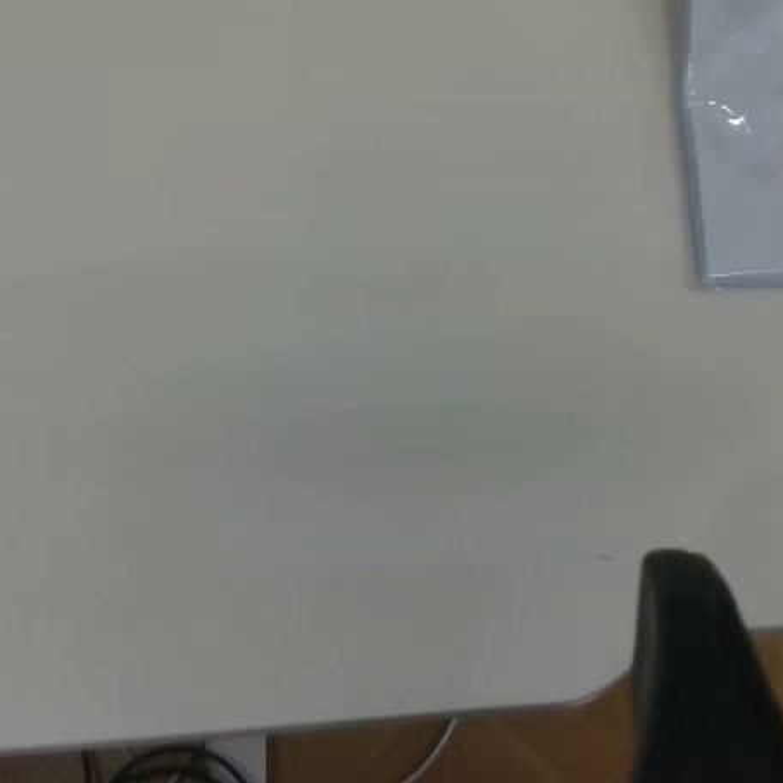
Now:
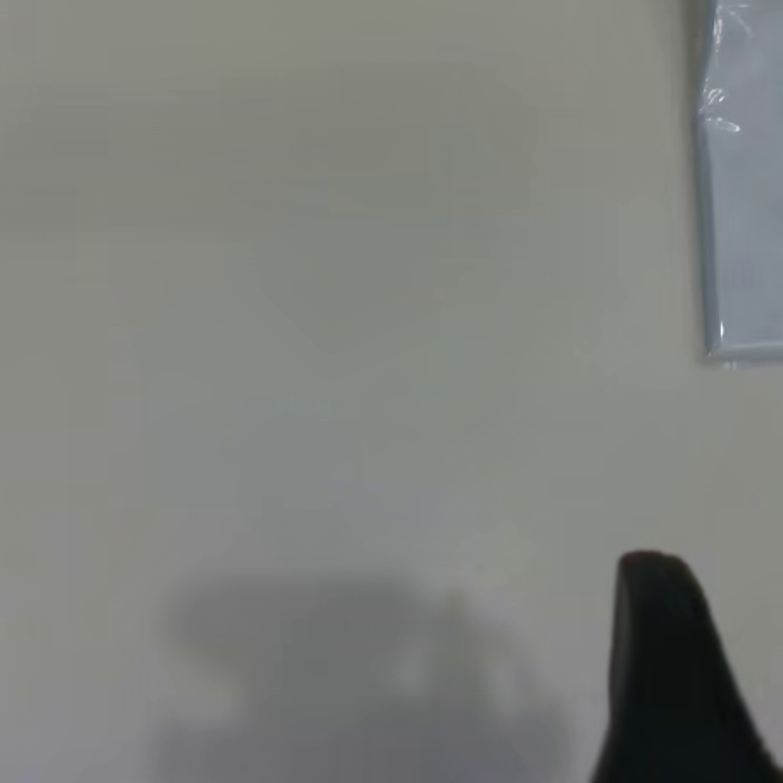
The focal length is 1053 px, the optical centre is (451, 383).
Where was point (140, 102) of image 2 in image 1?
[216, 94]
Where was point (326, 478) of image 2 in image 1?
[359, 377]
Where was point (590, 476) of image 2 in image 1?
[595, 381]
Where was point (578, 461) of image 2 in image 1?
[584, 368]
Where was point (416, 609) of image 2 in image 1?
[436, 487]
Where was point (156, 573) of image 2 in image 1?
[206, 450]
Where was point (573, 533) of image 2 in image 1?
[580, 427]
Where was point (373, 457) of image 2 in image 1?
[400, 362]
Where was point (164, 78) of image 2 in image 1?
[237, 77]
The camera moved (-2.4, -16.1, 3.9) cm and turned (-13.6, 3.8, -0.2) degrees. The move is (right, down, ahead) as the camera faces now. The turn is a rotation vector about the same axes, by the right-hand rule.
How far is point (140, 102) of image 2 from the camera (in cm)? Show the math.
Same point in image 1: (216, 94)
Lens distortion: small
With the camera's turn undone = (216, 94) rotated by (13.6, -3.8, 0.2) degrees = (114, -209)
Disparity in y = -209 − 102 = -311 px
Pixels from centre = -209 − 383 = -592 px
Depth = (focal length × move down − pixels from centre × move ahead) / disparity = (1053 × (-16.1) − (-592) × 3.9) / (-311) = (-16953.3 − (-2308.8)) / (-311) = -14644.5 / (-311) = 47.1 cm
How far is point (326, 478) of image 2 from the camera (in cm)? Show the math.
Same point in image 1: (359, 377)
Lens distortion: small
With the camera's turn undone = (359, 377) rotated by (13.6, -3.8, 0.2) degrees = (284, 120)
Disparity in y = 120 − 478 = -358 px
Pixels from centre = 120 − 383 = -263 px
Depth = (focal length × move down − pixels from centre × move ahead) / disparity = (1053 × (-16.1) − (-263) × 3.9) / (-358) = (-16953.3 − (-1025.7)) / (-358) = -15927.6 / (-358) = 44.5 cm
